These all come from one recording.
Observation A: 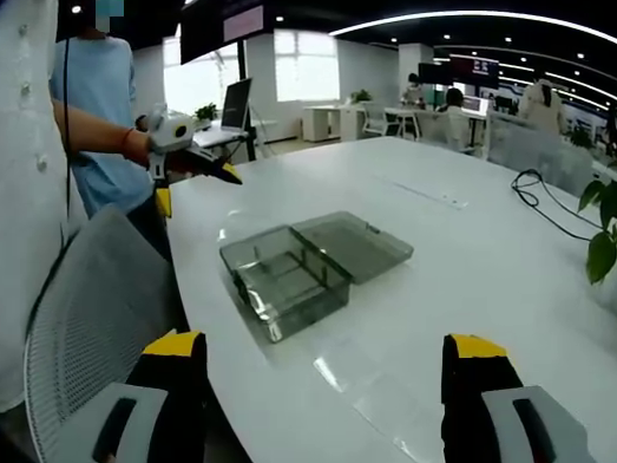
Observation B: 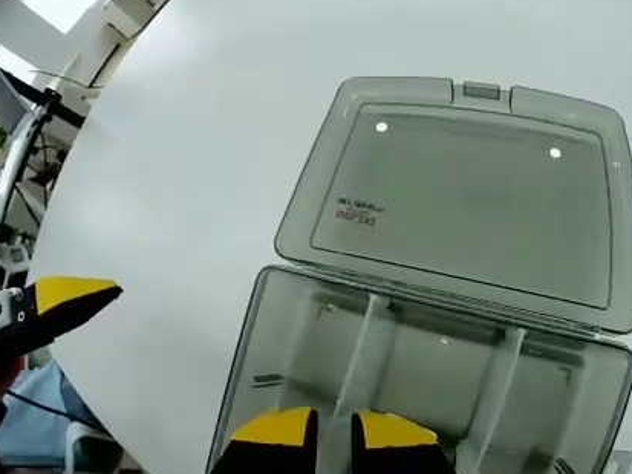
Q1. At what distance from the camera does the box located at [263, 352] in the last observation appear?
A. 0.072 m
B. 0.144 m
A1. B

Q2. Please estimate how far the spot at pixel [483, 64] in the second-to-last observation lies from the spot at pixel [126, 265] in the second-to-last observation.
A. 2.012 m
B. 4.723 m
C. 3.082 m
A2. C

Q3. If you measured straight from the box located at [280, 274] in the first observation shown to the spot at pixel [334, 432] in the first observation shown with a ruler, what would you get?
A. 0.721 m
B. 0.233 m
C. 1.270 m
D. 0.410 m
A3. B

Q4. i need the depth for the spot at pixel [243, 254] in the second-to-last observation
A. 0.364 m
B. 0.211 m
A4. A

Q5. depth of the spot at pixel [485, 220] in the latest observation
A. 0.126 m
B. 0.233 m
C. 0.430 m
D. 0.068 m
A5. A

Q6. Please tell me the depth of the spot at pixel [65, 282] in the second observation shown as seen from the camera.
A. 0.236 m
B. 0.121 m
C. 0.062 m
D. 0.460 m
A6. B

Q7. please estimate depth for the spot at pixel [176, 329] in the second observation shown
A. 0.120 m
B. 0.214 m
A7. B

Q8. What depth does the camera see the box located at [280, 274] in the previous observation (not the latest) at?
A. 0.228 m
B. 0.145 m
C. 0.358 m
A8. C

